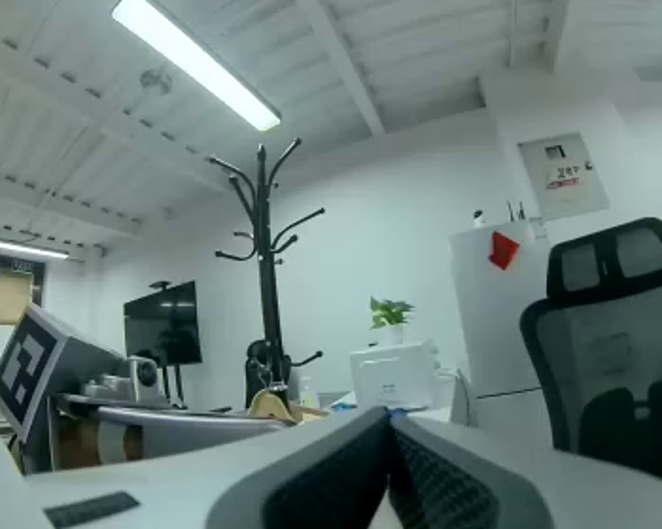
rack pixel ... 269,269
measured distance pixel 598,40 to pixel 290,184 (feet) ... 9
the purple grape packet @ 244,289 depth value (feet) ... not visible
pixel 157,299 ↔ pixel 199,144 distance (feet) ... 5
